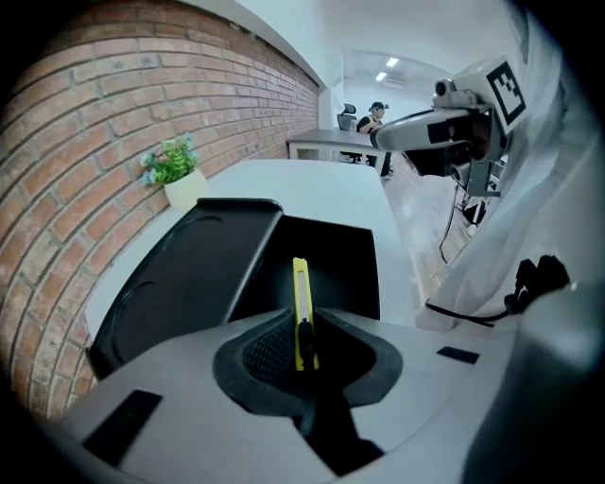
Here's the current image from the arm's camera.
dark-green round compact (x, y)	No dark-green round compact visible
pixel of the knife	(300,311)
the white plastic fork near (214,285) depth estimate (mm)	No white plastic fork in view
